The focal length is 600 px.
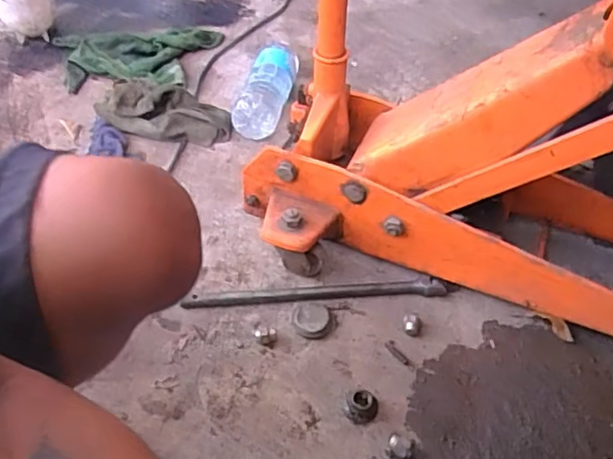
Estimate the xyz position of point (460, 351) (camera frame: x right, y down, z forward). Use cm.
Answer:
(19.9, 15.8, 77.2)

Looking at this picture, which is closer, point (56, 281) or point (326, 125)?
point (56, 281)

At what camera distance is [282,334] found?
2.534 feet

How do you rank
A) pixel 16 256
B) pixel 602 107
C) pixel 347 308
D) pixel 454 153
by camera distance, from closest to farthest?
pixel 16 256 < pixel 602 107 < pixel 454 153 < pixel 347 308

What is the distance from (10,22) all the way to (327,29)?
0.761 m

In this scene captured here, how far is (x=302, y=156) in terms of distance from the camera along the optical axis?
771mm

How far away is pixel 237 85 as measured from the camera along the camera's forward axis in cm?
116.0

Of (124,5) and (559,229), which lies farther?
(124,5)

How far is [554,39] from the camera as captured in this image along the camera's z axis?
0.636 m

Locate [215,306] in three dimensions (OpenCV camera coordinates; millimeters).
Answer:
(-123, 104, 804)

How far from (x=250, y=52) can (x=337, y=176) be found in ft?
1.890

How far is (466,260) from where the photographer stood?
0.777m

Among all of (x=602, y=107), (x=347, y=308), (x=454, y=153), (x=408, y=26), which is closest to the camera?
(x=602, y=107)

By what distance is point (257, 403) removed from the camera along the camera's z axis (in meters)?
0.712

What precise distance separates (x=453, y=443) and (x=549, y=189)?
15.37 inches

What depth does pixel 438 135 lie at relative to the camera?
0.697 m

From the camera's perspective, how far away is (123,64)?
3.773 feet

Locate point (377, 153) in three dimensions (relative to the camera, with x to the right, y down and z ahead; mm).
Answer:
(90, -96, 753)

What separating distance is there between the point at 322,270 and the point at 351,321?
0.275 ft

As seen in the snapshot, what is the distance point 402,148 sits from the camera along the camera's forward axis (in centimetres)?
72.8

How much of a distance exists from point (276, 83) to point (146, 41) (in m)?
0.311

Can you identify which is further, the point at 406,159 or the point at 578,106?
the point at 406,159

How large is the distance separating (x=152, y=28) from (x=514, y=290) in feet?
3.071
